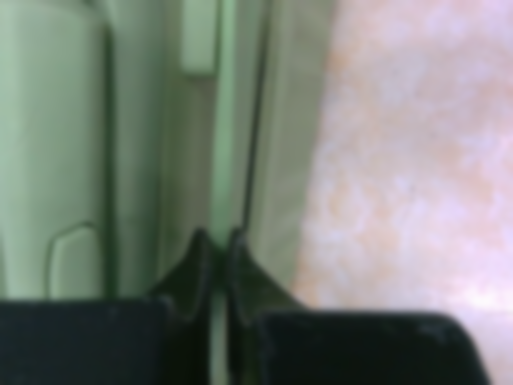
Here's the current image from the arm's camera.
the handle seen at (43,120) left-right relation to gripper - left
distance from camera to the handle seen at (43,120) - 10 cm
